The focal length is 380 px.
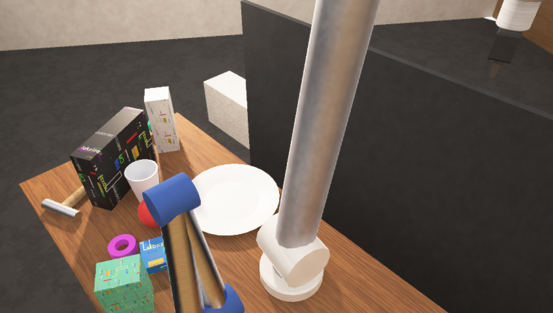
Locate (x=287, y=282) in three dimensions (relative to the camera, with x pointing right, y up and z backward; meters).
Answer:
(0.022, -0.242, -0.728)

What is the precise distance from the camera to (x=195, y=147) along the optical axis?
1179mm

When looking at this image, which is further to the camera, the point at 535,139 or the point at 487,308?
the point at 487,308

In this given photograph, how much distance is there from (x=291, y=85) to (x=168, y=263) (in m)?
0.90

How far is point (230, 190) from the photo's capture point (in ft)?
3.38

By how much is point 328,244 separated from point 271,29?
0.73m

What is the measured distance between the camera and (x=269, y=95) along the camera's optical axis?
1.43 meters

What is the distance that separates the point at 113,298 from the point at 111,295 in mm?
14

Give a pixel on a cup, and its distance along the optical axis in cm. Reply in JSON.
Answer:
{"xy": [140, 173], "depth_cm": 99.7}

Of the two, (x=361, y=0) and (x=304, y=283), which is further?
(x=304, y=283)

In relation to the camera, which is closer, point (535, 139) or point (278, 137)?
point (535, 139)

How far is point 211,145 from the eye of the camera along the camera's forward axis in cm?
118.7

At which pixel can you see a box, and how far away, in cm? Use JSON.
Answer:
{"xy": [162, 119], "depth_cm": 108.3}

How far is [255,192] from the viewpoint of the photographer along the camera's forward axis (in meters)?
1.03

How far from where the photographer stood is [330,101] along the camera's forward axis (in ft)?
1.76

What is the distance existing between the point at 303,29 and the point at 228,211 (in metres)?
0.59

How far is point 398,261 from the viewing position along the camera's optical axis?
4.324ft

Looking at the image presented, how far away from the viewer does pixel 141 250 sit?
33.68 inches

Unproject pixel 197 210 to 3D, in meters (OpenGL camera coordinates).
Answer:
(-0.201, -0.139, -0.967)

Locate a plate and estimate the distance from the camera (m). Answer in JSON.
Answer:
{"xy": [235, 199], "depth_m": 1.006}
